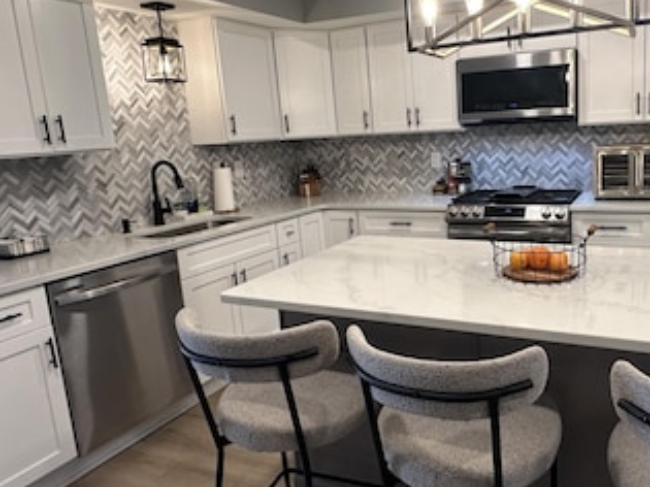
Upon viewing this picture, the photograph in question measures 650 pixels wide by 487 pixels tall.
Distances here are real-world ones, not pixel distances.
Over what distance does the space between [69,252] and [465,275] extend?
2.05 meters

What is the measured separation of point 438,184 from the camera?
4162 mm

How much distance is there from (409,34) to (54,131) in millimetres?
1849

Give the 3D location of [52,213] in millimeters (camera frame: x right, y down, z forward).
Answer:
(-1405, -173, 3298)

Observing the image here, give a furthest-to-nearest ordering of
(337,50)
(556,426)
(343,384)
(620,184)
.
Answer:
(337,50) → (620,184) → (343,384) → (556,426)

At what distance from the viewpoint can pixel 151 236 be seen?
3418 millimetres

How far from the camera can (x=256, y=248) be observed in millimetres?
3673

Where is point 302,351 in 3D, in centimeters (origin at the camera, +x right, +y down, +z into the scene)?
(-4, 27, 145)

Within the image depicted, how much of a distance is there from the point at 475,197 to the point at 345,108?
129 cm

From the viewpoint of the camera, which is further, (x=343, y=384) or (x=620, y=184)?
(x=620, y=184)

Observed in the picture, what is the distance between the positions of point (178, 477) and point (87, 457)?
0.46m

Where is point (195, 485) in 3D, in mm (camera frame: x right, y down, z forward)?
(-525, 1046, 2592)

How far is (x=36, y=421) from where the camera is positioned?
2.58 m

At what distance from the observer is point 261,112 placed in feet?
13.3

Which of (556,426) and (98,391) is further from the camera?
(98,391)

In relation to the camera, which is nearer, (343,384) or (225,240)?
(343,384)

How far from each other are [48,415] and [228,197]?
179 cm

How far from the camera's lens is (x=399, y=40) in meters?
3.91

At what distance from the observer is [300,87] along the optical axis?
4231mm

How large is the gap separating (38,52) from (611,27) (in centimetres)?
252

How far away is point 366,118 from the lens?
420cm

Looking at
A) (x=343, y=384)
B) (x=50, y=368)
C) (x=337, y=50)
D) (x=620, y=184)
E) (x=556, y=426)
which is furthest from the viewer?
(x=337, y=50)

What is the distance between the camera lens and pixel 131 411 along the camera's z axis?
2.93 meters
